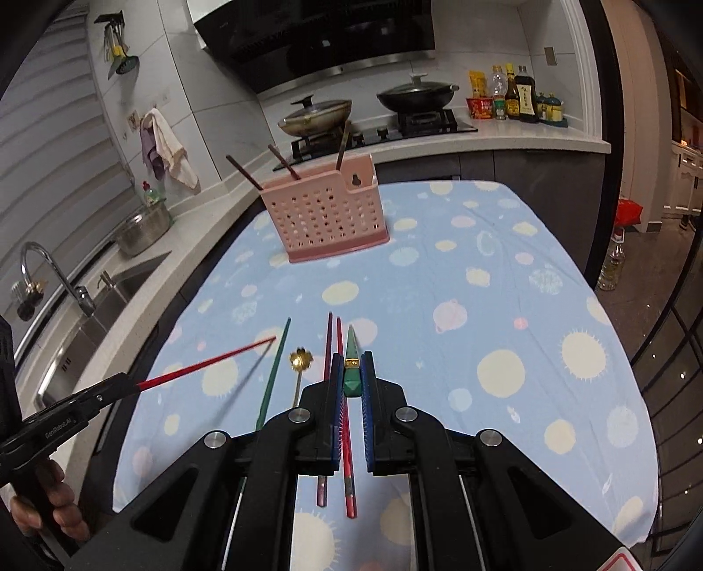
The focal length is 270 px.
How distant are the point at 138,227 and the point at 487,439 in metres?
1.031

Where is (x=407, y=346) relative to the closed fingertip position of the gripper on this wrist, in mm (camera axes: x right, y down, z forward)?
(57, 19, 160)

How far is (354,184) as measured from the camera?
0.440 meters

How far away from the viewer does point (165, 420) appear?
0.921 feet

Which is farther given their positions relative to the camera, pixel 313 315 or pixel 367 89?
pixel 367 89

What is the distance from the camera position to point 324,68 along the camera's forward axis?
92.4 centimetres

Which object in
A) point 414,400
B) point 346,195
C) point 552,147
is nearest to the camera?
point 414,400

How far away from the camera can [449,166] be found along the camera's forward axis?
2.464ft

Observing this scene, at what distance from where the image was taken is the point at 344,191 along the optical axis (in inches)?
15.38

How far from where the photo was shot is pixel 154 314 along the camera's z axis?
16.88 inches

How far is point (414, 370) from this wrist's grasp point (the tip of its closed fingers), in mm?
155

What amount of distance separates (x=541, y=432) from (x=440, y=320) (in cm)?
17.0

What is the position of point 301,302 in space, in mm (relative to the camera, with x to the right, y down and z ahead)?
(-75, 11, 390)

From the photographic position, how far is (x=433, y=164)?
2.477 ft

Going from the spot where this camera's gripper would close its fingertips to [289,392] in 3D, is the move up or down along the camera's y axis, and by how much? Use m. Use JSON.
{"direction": "down", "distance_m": 0.071}

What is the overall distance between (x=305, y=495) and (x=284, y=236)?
15.23 inches

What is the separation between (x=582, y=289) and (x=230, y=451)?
15.83 inches

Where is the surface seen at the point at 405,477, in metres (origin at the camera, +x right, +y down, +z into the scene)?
(0.043, 0.152, 0.188)

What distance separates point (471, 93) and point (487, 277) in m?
1.220

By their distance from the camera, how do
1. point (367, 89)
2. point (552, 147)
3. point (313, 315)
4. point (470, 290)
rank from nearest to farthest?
1. point (470, 290)
2. point (313, 315)
3. point (552, 147)
4. point (367, 89)

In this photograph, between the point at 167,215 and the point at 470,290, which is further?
the point at 167,215

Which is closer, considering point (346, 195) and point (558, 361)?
point (558, 361)

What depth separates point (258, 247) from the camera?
1.866 feet

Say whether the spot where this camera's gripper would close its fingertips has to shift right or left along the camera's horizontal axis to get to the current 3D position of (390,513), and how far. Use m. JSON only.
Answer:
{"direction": "right", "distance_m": 0.029}

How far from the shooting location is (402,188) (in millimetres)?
571

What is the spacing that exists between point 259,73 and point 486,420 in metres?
1.439

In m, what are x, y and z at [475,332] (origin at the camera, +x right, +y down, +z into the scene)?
(0.135, 0.041, 0.277)
